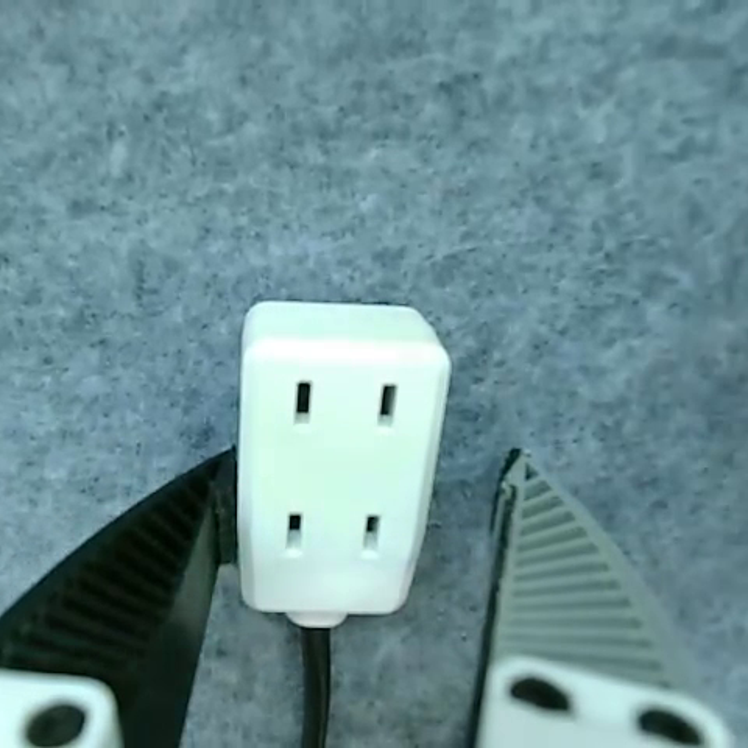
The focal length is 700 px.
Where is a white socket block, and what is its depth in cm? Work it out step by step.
Position in the image: (342, 381)
Edges: (239, 462), (434, 468)
Size in pixels = √((434 - 239)² + (468 - 462)²) = 195 px
True size ≈ 3.0 cm
Depth = focal length × true size / size in pixels = 700 × 3.0 / 195 = 10.8 cm
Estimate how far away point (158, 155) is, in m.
0.110
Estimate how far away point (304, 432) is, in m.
0.104
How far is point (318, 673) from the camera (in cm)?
13.8
